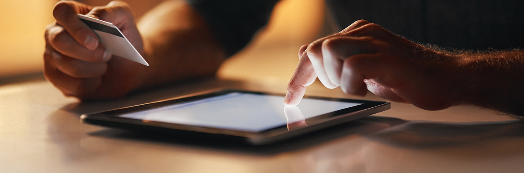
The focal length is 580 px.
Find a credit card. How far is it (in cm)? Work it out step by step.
Position in the image: (113, 39)
Edges: (78, 14), (149, 65)
Size in pixels = √((149 − 78)² + (65 − 14)²) = 87 px
Real size ≈ 8.3 cm
Distance = focal length × real size ÷ size in pixels = 580 × 8.3 ÷ 87 = 55.3 cm
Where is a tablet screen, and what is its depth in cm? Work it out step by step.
Position in the image: (238, 111)
Edges: (121, 115), (358, 104)
Size in pixels = √((358 − 121)² + (115 − 104)²) = 237 px
Real size ≈ 18.0 cm
Distance = focal length × real size ÷ size in pixels = 580 × 18.0 ÷ 237 = 44.1 cm
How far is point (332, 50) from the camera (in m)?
0.43
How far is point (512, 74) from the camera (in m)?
0.47
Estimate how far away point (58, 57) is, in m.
0.61
